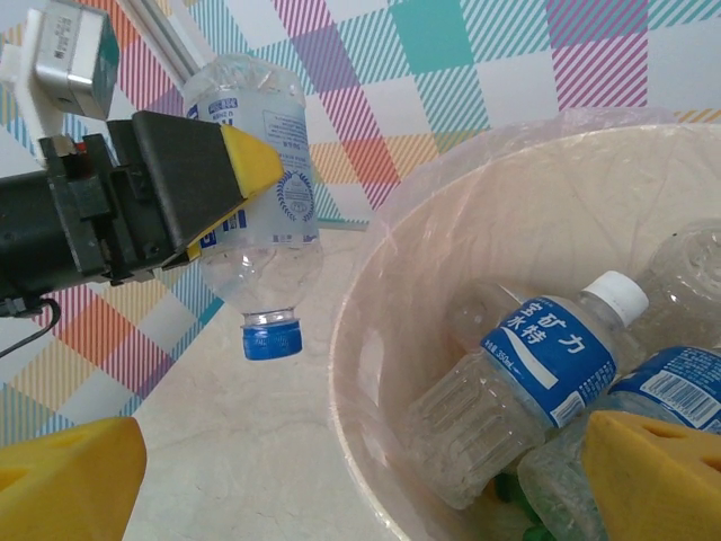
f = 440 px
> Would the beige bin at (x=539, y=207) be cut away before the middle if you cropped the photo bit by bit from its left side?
No
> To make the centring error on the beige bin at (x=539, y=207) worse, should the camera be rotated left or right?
Left
